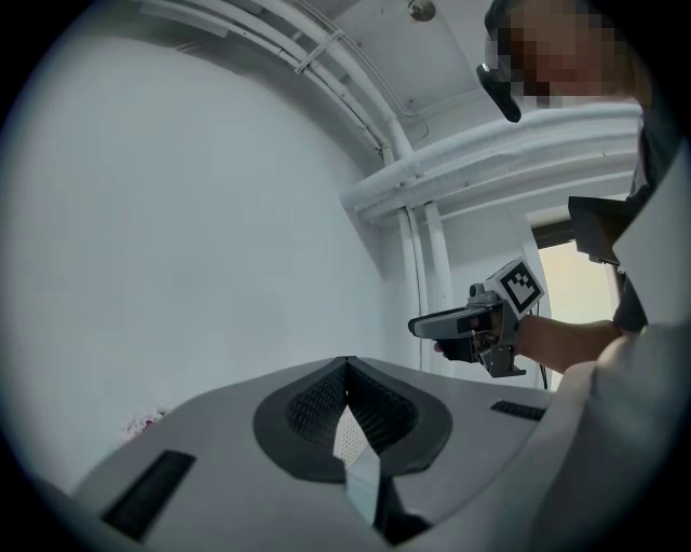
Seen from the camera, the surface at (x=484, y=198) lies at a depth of 93.4 centimetres.
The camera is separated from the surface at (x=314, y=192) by 91.2 centimetres.
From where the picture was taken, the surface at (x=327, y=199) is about 99.3 centimetres away.
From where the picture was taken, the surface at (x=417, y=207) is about 110.7 centimetres away.
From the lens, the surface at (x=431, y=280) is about 97.8 centimetres away.
